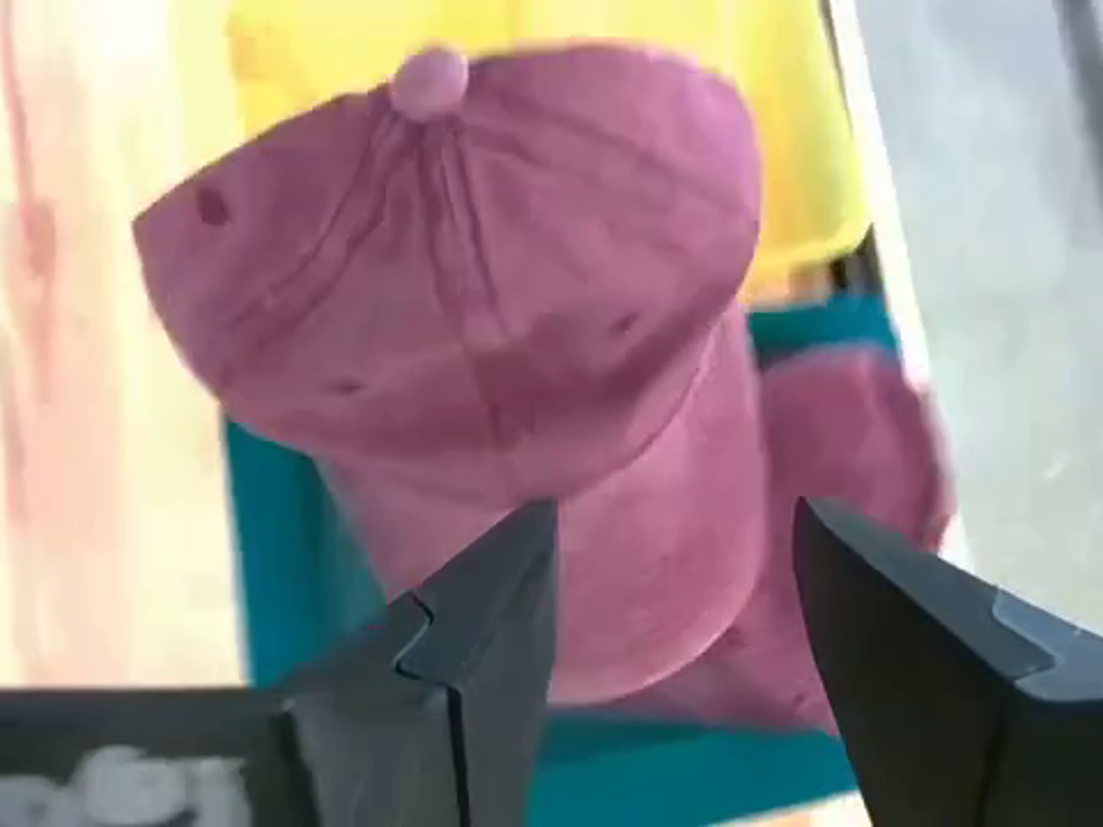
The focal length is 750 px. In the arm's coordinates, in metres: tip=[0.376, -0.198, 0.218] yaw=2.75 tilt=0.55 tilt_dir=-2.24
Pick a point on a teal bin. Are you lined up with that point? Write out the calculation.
Teal bin: at (628, 773)
Where the gripper would land: (593, 541)
Offset right in the image ≈ 0.026 m
Offset up in the image ≈ -0.093 m
Image right, in the arm's axes = (cos(yaw), sin(yaw)) = (cos(2.75), sin(2.75)) = (-0.924, 0.382)
Image up, in the arm's axes = (-sin(yaw), cos(yaw)) = (-0.382, -0.924)
Move = offset right × image right + offset up × image up = 0.026 × (-0.924, 0.382) + (-0.093) × (-0.382, -0.924) = (0.012, 0.096) m
Target = tip + move = (0.376, -0.198) + (0.012, 0.096) = (0.388, -0.102) m
Distance to move = √(0.012² + 0.096²) = 0.097 m
Lined up (within 0.02 m)? 0.097 ≥ 0.02, so no
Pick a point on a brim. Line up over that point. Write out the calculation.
Brim: at (662, 524)
Where the gripper would land: (593, 541)
Offset right in the image ≈ 0.022 m
Offset up in the image ≈ 0.005 m
Image right, in the arm's axes = (cos(yaw), sin(yaw)) = (cos(2.75), sin(2.75)) = (-0.924, 0.382)
Image up, in the arm's axes = (-sin(yaw), cos(yaw)) = (-0.382, -0.924)
Move = offset right × image right + offset up × image up = 0.022 × (-0.924, 0.382) + 0.005 × (-0.382, -0.924) = (-0.022, 0.004) m
Target = tip + move = (0.376, -0.198) + (-0.022, 0.004) = (0.354, -0.194) m
Distance to move = √((-0.022)² + 0.004²) = 0.022 m
Lined up before the move (within 0.02 m)? 0.022 ≥ 0.02, so no
